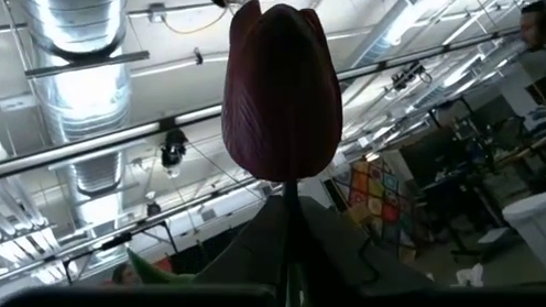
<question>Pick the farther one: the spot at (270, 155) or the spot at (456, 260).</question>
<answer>the spot at (456, 260)</answer>
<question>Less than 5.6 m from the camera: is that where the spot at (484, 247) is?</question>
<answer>yes</answer>
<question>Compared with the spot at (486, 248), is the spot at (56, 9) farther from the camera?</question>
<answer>no</answer>
